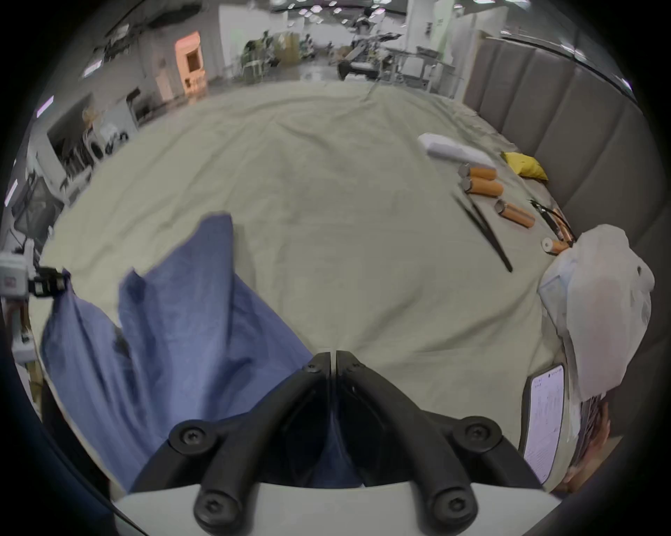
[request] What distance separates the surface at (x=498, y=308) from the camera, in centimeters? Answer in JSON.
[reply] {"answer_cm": 13.9}
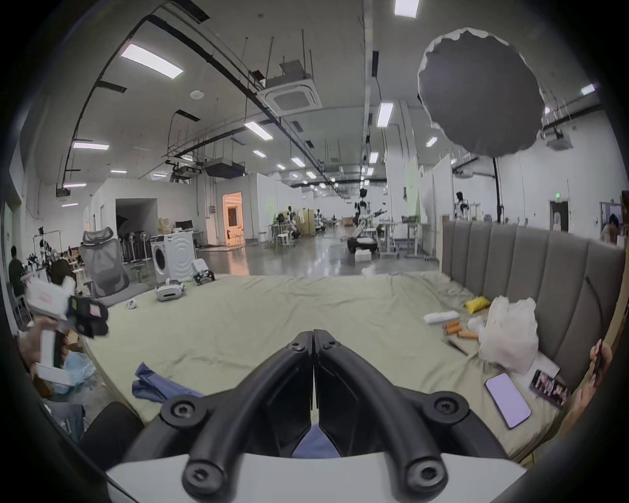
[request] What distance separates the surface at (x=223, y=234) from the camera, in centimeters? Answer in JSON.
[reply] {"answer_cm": 723.1}
